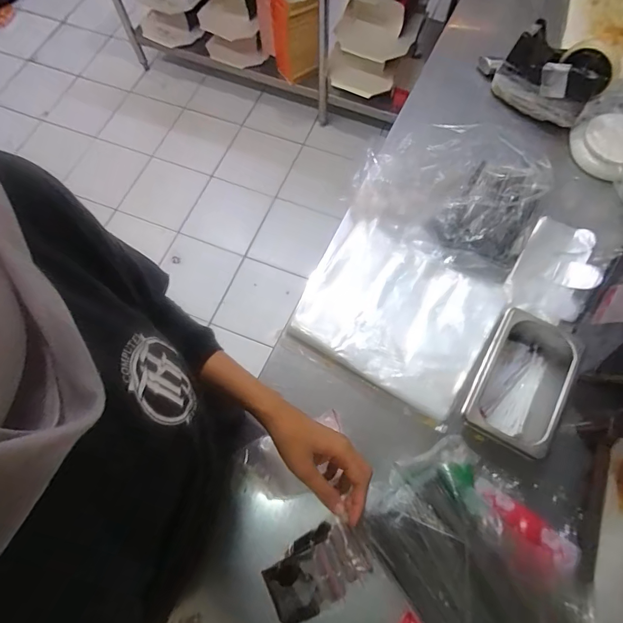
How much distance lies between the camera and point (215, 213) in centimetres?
181.2

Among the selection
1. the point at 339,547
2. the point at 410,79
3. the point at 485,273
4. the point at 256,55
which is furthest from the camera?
the point at 256,55

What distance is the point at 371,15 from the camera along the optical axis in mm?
1509

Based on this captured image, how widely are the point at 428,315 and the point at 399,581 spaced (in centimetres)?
33.6

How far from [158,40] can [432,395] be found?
220.4 cm

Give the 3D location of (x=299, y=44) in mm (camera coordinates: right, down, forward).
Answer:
(-51, -1089, 1641)

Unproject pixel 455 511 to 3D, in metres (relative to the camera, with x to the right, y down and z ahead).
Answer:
(0.156, 0.216, 0.435)

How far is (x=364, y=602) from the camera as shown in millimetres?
566

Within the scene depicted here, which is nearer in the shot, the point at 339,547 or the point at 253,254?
the point at 339,547

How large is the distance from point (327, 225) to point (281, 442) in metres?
1.51

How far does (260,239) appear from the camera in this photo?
5.817ft

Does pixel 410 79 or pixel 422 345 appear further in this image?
pixel 410 79

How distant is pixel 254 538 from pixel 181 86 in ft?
7.51

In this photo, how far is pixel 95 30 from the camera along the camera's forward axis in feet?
7.07

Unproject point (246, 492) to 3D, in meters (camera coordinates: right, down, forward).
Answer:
(-0.085, 0.234, 0.521)

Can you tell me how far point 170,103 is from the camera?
2.12 metres

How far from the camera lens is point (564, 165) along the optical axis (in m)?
0.70

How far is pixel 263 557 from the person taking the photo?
493 millimetres

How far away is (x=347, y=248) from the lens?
630 mm

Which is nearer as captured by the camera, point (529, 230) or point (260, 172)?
point (529, 230)

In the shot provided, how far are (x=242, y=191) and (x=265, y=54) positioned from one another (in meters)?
0.60

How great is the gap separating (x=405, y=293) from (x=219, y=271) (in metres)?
1.21

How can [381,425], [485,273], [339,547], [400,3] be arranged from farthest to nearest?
[400,3] → [485,273] → [381,425] → [339,547]
